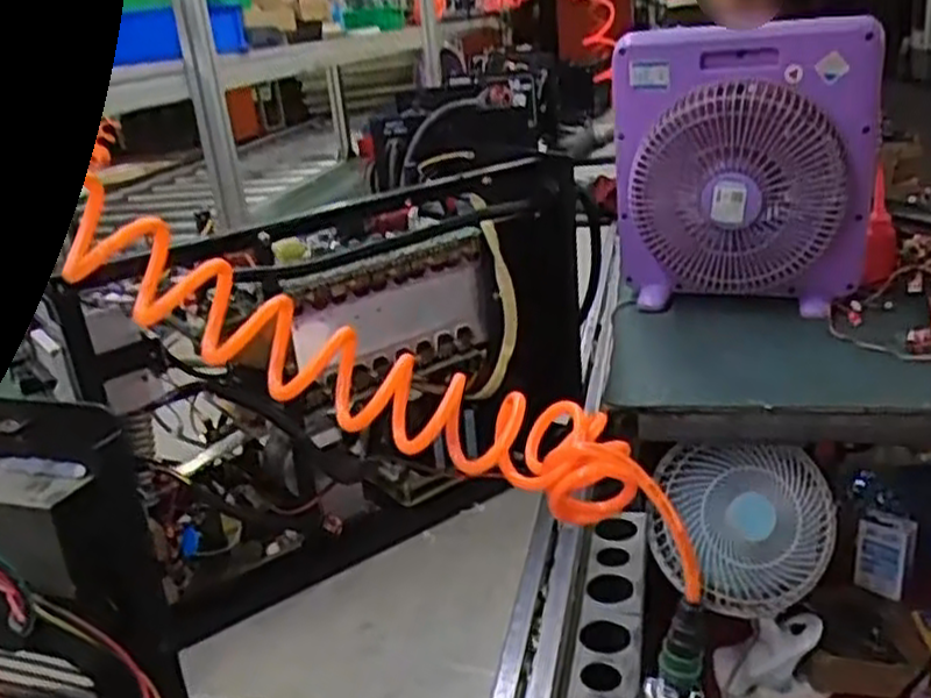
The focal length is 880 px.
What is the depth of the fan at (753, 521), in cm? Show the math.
Edges: (648, 532), (837, 532)
Real size ≈ 22.5 cm
Size in the image = 837 − 648 = 189 px
Depth = focal length × real size / size in the image = 880 × 22.5 / 189 = 104.8 cm
